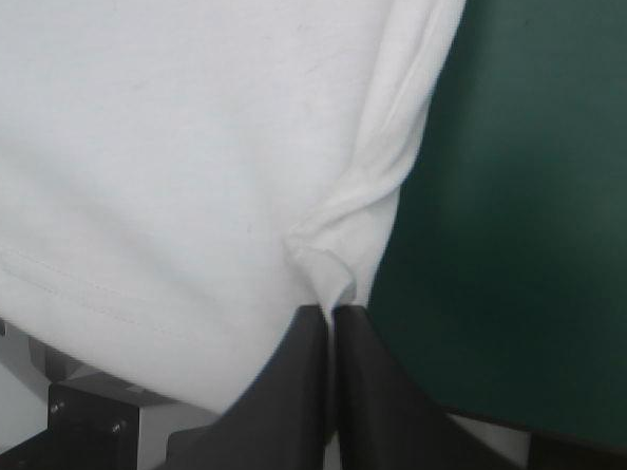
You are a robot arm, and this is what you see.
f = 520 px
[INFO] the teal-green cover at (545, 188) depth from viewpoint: 18.2 cm
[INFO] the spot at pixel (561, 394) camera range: 18.7 cm
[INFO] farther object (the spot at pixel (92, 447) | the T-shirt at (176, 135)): The spot at pixel (92, 447)
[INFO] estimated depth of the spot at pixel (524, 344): 18.9 cm
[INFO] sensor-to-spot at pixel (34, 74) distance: 22.4 cm
